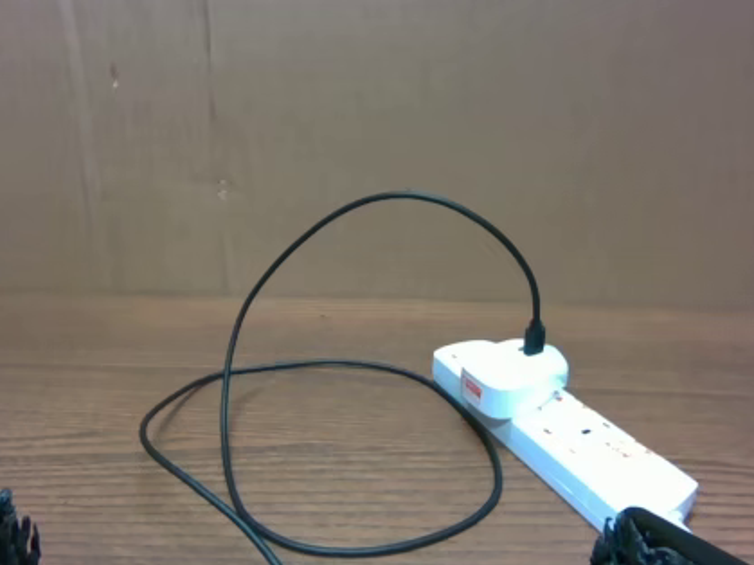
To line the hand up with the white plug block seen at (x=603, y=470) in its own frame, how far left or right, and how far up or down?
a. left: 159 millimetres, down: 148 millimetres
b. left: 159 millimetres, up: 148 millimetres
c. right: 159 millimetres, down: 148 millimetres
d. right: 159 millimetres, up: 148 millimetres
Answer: c.
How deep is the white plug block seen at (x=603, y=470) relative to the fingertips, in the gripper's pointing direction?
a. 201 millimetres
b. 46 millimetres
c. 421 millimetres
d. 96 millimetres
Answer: a.
